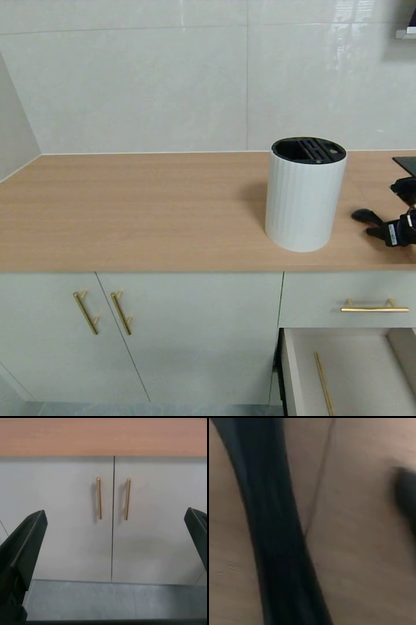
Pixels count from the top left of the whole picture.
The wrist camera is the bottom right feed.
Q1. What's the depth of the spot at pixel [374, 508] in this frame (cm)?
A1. 15 cm.

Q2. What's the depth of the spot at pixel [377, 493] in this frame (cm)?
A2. 15 cm.

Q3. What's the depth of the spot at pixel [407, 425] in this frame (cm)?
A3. 15 cm.

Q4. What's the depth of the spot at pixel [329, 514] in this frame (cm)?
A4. 15 cm.

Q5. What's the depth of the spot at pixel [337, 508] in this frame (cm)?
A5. 15 cm.

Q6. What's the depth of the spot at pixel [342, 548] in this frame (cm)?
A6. 14 cm.

